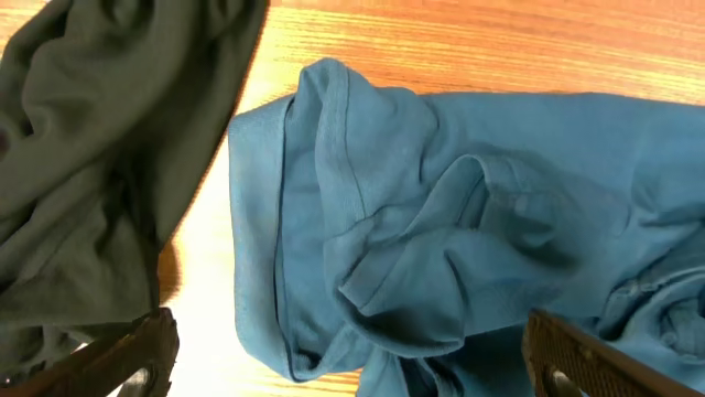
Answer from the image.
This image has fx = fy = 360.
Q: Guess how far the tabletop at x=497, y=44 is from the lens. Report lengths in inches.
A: 10.0 in
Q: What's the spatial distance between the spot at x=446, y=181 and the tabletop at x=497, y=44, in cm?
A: 10.7 cm
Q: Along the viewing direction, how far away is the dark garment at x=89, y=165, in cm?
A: 20.0 cm
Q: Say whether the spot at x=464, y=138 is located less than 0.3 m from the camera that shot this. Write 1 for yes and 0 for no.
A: 1
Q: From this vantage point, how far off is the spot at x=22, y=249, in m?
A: 0.203 m
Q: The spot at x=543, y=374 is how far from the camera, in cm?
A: 8.5 cm
